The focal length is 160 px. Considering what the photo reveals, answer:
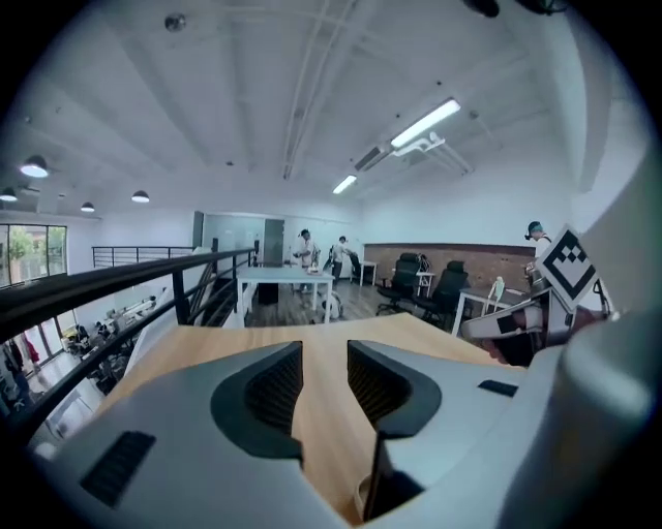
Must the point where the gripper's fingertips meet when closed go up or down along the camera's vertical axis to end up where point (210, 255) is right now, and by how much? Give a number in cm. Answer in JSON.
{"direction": "up", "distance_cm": 12.3}

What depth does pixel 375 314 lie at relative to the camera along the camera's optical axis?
2.598 meters

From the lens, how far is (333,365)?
42.0 centimetres

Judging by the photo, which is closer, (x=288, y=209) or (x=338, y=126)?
(x=338, y=126)

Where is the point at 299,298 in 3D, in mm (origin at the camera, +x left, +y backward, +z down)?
(548, -3191, 709)

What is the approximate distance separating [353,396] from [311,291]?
11.298ft

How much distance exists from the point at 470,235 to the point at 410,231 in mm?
1384

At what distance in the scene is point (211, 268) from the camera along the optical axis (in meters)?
3.805

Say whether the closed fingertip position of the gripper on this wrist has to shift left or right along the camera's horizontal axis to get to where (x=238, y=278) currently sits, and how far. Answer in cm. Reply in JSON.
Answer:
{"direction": "left", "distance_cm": 96.8}

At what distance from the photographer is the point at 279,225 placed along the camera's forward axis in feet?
18.180

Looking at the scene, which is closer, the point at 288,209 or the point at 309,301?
the point at 309,301

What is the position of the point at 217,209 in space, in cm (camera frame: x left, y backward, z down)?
(320.1, -394.6, -164.5)

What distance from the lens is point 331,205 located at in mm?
4957

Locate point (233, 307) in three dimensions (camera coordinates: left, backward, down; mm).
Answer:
(1171, -1772, 548)

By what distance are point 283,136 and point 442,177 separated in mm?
3277

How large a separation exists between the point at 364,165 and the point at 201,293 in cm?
446.6

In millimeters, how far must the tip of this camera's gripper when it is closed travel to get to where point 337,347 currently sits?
470

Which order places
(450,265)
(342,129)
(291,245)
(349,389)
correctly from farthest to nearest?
(291,245) → (342,129) → (450,265) → (349,389)

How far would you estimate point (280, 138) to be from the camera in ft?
8.766

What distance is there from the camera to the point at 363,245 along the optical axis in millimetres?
5352

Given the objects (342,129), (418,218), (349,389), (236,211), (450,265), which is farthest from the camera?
(236,211)

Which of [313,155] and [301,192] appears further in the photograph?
[301,192]

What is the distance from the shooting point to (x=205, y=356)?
0.364m

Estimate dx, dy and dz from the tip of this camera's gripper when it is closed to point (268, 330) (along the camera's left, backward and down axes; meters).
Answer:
(0.242, -0.480, 0.217)

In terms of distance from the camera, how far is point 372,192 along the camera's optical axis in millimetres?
4591

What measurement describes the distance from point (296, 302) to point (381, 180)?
3678 millimetres

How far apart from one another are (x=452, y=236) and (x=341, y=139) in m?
2.793
